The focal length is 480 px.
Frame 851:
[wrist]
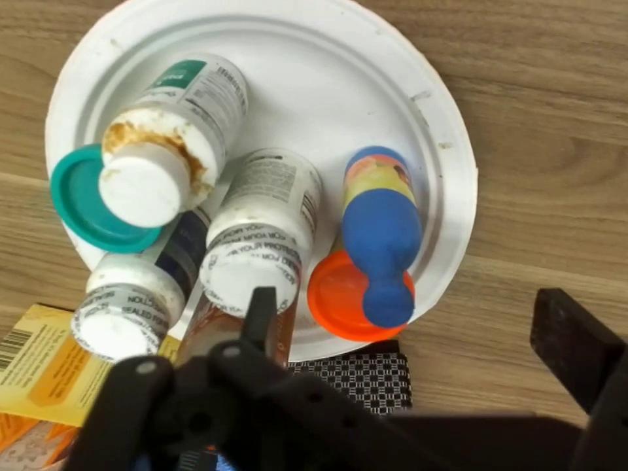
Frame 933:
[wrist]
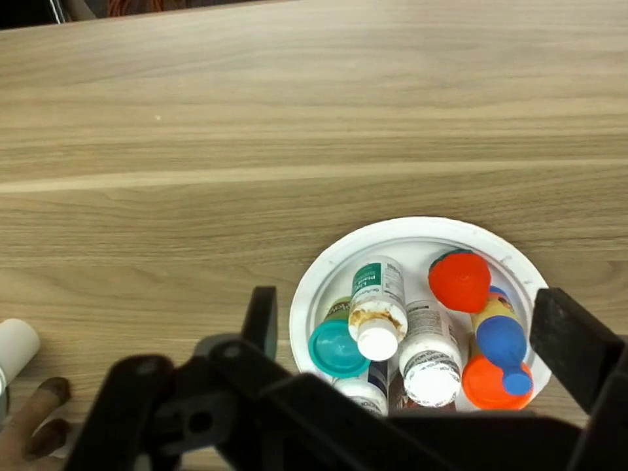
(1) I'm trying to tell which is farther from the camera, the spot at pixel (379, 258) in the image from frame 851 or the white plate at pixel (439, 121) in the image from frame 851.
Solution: the white plate at pixel (439, 121) in the image from frame 851
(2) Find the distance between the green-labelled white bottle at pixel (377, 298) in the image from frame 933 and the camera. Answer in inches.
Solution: roughly 13.0 in
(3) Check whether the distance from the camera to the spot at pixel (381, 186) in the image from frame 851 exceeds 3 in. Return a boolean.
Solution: true
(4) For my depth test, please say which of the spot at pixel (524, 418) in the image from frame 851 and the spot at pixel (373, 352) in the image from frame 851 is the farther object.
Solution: the spot at pixel (373, 352) in the image from frame 851
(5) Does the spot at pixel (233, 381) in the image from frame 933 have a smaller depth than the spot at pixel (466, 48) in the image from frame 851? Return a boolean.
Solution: true
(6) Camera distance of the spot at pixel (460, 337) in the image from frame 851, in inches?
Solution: roughly 12.2 in
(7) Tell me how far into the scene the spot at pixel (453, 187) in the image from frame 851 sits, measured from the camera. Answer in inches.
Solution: roughly 9.1 in
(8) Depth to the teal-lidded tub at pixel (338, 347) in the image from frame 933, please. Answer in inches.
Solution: roughly 14.7 in
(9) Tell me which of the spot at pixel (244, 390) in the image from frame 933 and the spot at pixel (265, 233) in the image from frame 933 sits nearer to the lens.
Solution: the spot at pixel (244, 390) in the image from frame 933
